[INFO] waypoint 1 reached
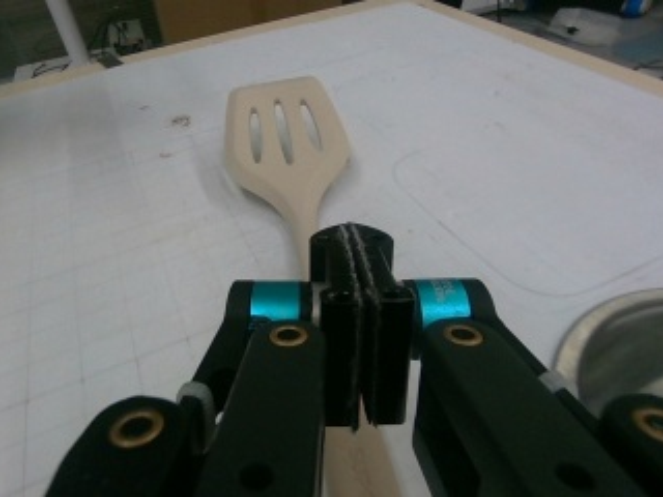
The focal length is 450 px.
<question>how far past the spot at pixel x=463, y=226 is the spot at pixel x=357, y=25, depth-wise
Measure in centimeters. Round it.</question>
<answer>27</answer>
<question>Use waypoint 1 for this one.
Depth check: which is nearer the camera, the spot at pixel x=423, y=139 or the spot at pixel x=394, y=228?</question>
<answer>spot at pixel x=394, y=228</answer>
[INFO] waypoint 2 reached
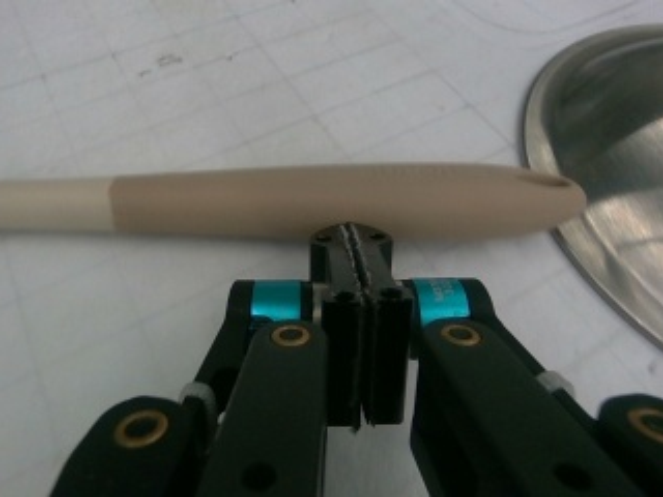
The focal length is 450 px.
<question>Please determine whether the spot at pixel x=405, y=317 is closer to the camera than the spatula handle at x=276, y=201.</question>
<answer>Yes.</answer>
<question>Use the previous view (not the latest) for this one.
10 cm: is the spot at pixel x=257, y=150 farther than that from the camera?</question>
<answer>Yes.</answer>
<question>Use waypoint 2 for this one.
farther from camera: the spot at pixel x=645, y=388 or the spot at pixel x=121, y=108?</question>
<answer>spot at pixel x=121, y=108</answer>
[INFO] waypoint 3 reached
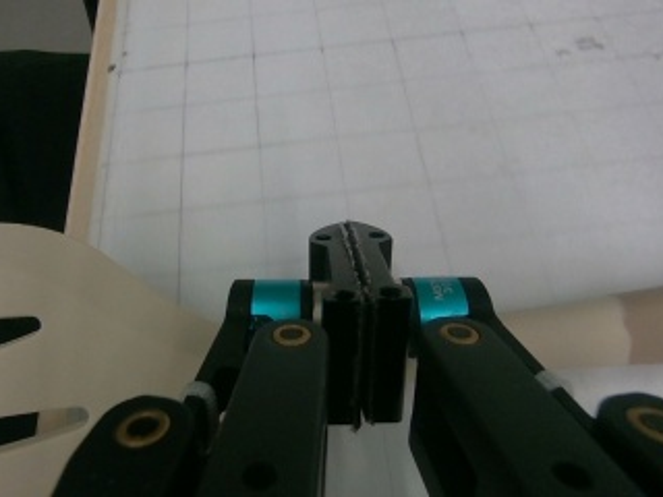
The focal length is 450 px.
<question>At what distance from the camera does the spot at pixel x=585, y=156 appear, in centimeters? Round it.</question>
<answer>14</answer>
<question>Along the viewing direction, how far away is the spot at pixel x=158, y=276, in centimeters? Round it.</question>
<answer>12</answer>
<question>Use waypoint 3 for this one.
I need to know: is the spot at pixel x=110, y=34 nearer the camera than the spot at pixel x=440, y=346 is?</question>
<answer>No.</answer>
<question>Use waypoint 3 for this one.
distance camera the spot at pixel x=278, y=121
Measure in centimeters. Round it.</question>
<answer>14</answer>
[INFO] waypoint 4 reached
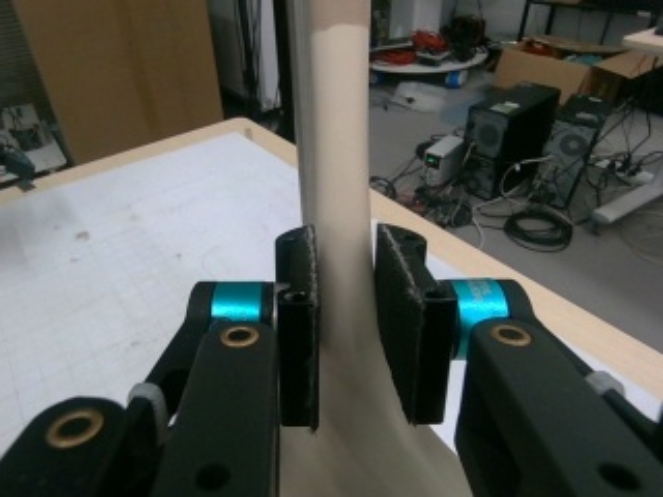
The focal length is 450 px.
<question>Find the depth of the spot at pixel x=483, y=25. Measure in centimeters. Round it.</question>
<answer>315</answer>
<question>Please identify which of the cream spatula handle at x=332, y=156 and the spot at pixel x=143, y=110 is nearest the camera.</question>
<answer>cream spatula handle at x=332, y=156</answer>
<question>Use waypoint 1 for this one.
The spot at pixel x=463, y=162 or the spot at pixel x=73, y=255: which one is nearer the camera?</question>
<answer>spot at pixel x=73, y=255</answer>
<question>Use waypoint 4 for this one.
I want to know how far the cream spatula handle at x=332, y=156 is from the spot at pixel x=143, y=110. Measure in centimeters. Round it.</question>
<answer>213</answer>
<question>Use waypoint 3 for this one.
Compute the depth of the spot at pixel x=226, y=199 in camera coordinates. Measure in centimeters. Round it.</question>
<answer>13</answer>
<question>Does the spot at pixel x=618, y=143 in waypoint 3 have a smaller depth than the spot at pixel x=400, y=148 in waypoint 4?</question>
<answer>Yes.</answer>
